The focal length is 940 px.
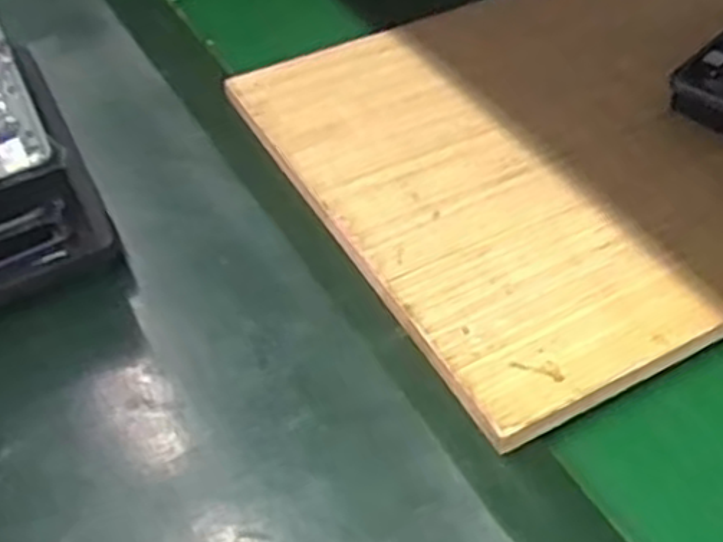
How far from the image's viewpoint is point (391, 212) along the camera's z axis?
547 mm

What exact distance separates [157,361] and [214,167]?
0.163 meters

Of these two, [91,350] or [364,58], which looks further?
[364,58]

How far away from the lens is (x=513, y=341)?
18.53 inches

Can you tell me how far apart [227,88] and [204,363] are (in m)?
0.228

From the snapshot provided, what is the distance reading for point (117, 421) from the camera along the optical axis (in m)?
0.493

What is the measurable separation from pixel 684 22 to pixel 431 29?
0.188 meters

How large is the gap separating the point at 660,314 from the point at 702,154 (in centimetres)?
14.0

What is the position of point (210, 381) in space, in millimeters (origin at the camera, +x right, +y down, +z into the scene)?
(-78, 57, 501)

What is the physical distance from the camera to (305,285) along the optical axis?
533mm

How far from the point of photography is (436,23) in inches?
27.46

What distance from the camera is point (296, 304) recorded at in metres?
0.525

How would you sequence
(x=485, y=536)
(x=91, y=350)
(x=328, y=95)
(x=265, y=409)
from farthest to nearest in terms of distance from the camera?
(x=328, y=95), (x=91, y=350), (x=265, y=409), (x=485, y=536)

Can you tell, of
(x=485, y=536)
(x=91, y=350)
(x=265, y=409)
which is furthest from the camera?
(x=91, y=350)

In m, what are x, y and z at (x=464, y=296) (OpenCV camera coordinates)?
(0.056, 0.014, 0.496)

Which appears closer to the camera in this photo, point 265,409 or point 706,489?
point 706,489

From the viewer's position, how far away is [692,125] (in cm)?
58.3

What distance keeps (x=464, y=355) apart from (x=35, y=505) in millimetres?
217

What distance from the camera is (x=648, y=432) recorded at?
0.456 m

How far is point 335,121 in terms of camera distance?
62.0cm

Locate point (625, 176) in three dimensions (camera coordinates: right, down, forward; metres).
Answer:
(0.159, -0.057, 0.549)

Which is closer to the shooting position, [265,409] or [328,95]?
[265,409]

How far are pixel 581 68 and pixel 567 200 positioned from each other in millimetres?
143
